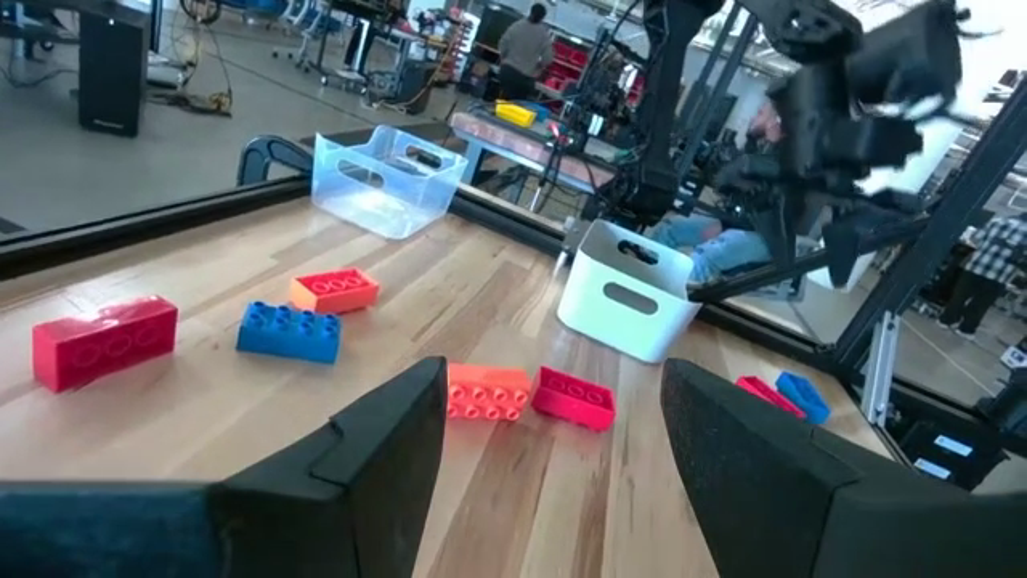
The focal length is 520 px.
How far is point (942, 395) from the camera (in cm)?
75.7
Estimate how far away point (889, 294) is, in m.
0.660
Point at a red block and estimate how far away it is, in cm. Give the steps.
Pixel: (87, 345)
Endpoints: (98, 312), (113, 372)
Size in the image = sqrt((113 - 98)^2 + (372 - 312)^2) = 62 px
Physical size ≈ 3.4 cm
Depth = focal length * physical size / size in the image = 520 * 3.4 / 62 = 28.5 cm
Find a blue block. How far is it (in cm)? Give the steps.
Pixel: (283, 331)
Endpoints: (241, 325), (339, 340)
Size in the image = sqrt((339 - 241)^2 + (340 - 325)^2) = 99 px
Physical size ≈ 6.3 cm
Depth = focal length * physical size / size in the image = 520 * 6.3 / 99 = 33.1 cm
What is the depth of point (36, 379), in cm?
26.7
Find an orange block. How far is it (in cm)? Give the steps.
Pixel: (490, 390)
Endpoints: (486, 418), (490, 366)
Size in the image = sqrt((490 - 486)^2 + (418 - 366)^2) = 52 px
Physical size ≈ 3.6 cm
Depth = focal length * physical size / size in the image = 520 * 3.6 / 52 = 36.0 cm
